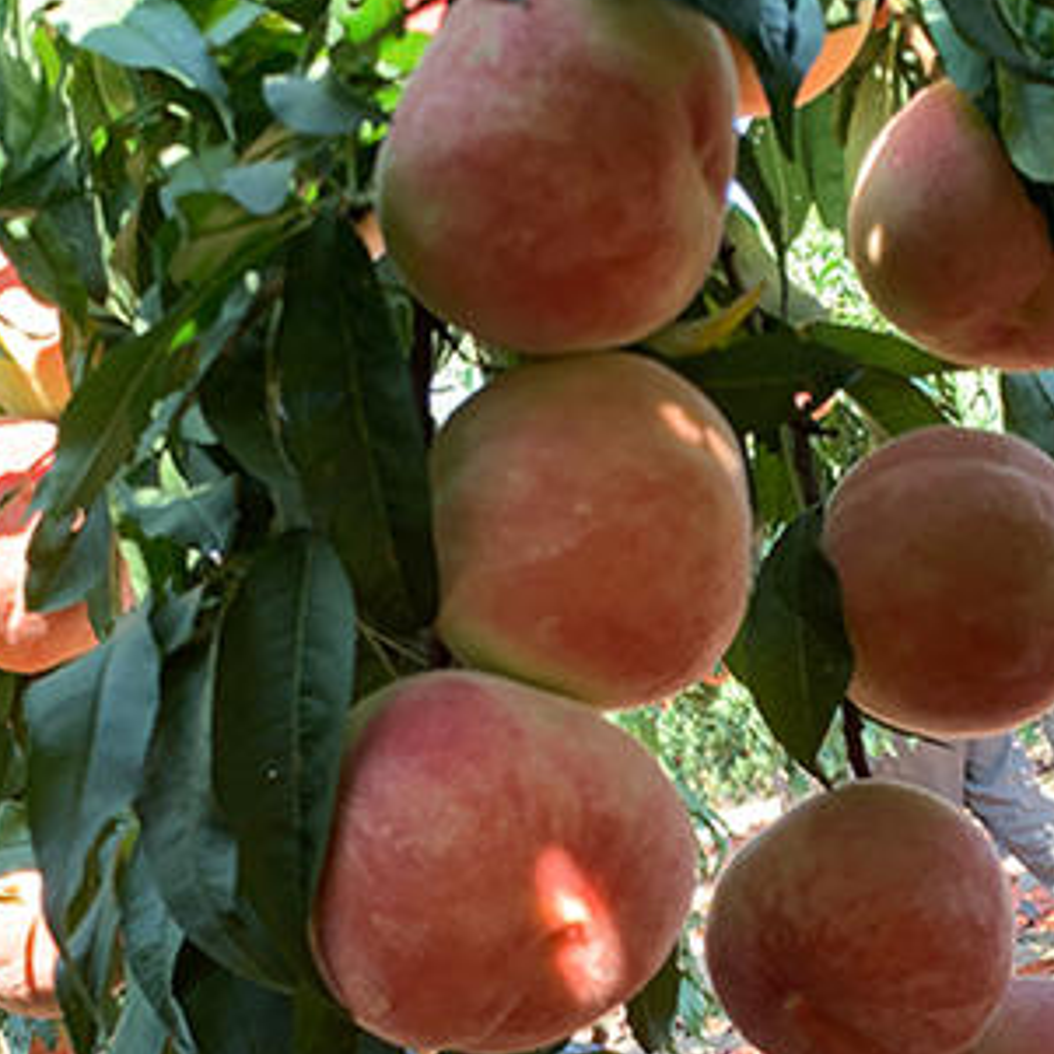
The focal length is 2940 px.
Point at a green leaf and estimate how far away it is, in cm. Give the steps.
Position in the image: (281, 723)
Edges: (281, 947), (295, 530)
Size in the image = sqrt((295 - 281)^2 + (947 - 530)^2) = 417 px
True size ≈ 8.9 cm
Distance from the camera = focal length * true size / size in the image = 2940 * 8.9 / 417 = 62.7 cm
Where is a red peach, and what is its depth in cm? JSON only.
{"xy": [562, 162], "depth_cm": 63.1}
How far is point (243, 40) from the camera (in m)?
0.695
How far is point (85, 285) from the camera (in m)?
0.719
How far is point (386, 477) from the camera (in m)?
0.631
